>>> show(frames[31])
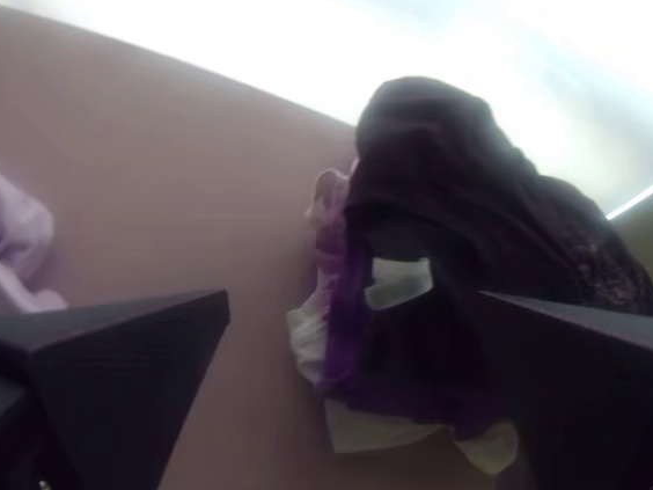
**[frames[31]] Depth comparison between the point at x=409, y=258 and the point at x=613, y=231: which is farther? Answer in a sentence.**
Seen from the camera, of the point at x=409, y=258 and the point at x=613, y=231 the further one is the point at x=613, y=231.

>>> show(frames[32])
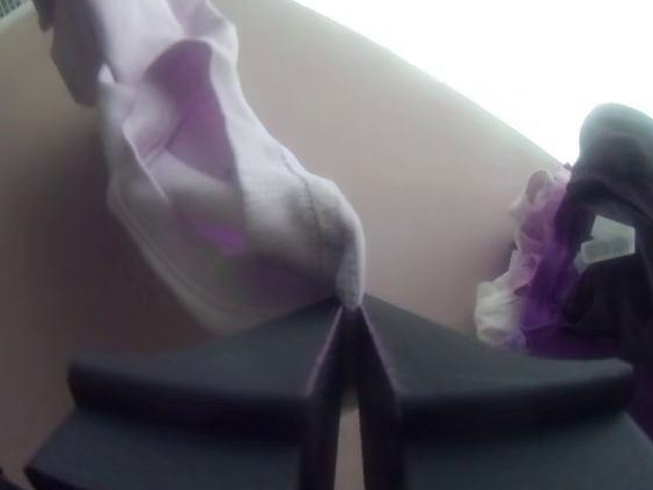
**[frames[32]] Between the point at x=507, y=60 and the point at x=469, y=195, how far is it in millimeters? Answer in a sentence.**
The point at x=469, y=195 and the point at x=507, y=60 sit about 306 mm from each other.

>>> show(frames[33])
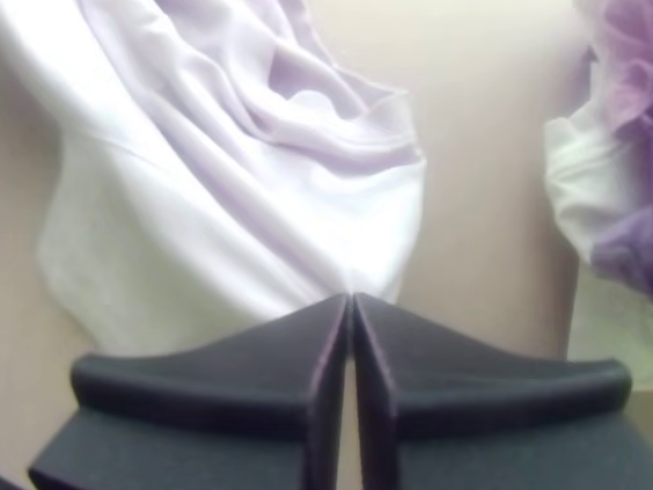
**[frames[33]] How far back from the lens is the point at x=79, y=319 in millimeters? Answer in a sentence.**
Relative to the camera, the point at x=79, y=319 sits at a depth of 218 mm.

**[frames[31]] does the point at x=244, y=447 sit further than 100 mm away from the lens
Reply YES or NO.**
YES

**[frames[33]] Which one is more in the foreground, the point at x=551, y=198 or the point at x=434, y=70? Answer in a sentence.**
In the comparison between the point at x=551, y=198 and the point at x=434, y=70, the closer to the camera is the point at x=551, y=198.

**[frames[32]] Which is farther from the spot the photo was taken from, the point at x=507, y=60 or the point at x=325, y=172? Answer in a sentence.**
Given the point at x=507, y=60 and the point at x=325, y=172, the farther one from the lens is the point at x=507, y=60.

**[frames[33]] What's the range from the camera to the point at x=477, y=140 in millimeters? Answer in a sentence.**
The point at x=477, y=140 sits 211 mm from the camera.

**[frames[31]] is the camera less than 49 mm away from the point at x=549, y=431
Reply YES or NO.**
NO

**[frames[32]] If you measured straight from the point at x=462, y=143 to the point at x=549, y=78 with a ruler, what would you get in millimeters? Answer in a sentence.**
The straight-line distance between the point at x=462, y=143 and the point at x=549, y=78 is 238 mm.

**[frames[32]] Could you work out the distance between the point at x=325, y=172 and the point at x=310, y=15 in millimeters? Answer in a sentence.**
A straight line from the point at x=325, y=172 to the point at x=310, y=15 would be 323 mm long.

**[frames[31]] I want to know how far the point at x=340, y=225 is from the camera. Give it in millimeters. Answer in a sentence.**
The distance from the camera to the point at x=340, y=225 is 339 mm.

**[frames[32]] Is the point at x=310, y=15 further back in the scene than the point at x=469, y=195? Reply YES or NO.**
YES

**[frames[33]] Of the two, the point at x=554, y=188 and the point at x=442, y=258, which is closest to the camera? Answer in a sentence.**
Depth-wise, of the point at x=554, y=188 and the point at x=442, y=258, the nearer is the point at x=554, y=188.

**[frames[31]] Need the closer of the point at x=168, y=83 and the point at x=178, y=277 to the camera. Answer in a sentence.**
The point at x=168, y=83 and the point at x=178, y=277 differ in depth, and the closer of them is the point at x=178, y=277.

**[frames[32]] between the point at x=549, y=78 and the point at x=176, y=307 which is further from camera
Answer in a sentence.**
Of the pair the point at x=549, y=78 and the point at x=176, y=307, the one farther out is the point at x=549, y=78.

